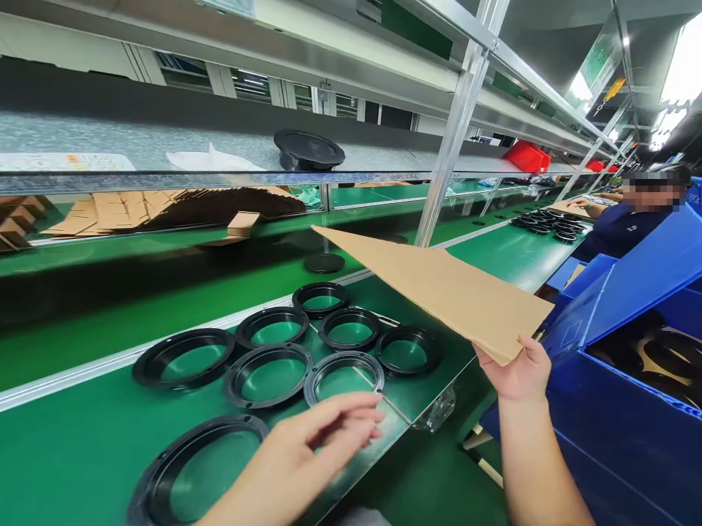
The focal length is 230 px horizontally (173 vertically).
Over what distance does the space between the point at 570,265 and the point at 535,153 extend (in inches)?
30.93

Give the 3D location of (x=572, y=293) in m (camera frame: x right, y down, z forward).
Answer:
(0.790, 0.148, 0.672)

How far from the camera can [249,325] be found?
51.8cm

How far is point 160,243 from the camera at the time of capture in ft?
3.38

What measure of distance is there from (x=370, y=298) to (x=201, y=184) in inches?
16.62

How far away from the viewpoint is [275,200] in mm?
1136

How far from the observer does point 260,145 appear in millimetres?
509

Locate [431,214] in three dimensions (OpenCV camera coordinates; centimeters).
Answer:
(25.2, -20.5, 70.0)

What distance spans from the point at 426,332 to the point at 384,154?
24.63 inches

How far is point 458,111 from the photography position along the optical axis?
0.49 m

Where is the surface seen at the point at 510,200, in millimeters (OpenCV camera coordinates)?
(2419, -1288, 3082)

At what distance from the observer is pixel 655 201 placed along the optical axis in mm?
691

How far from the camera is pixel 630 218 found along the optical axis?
0.88m

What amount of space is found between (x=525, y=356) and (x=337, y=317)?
0.36 m

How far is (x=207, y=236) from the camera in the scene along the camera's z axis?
1.00 meters

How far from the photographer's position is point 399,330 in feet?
1.73
